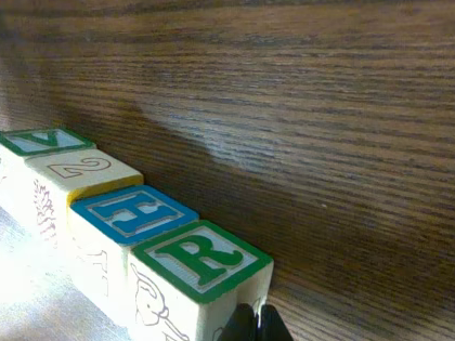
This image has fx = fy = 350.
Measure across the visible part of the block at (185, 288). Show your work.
Physical size ≈ 4.1 cm
Endpoints: (136, 340), (235, 237)
Size in pixels = √((235 − 136)² + (340 − 237)²) = 143 px
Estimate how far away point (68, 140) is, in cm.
14.5
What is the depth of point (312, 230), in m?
0.095
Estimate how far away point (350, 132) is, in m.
0.083
